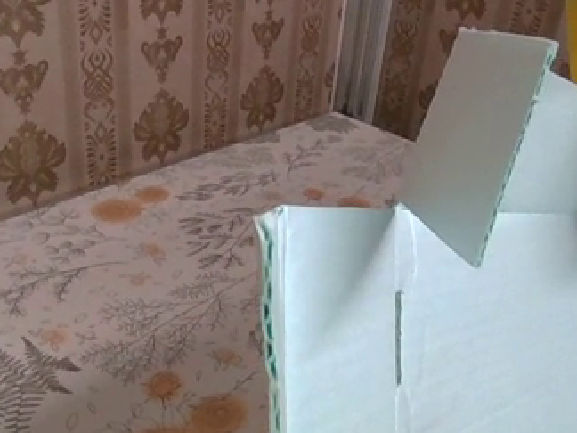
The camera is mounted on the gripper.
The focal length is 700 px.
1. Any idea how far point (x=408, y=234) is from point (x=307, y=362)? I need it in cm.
Close to 4.8 cm.
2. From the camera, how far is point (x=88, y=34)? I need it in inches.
Close to 22.7 in.
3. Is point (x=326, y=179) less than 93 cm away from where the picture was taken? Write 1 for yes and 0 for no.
1
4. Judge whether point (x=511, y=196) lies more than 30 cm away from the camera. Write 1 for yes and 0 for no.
0
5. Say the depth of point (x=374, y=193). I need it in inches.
Around 25.4 in.
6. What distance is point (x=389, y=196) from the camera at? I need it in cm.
Depth: 63.9 cm.
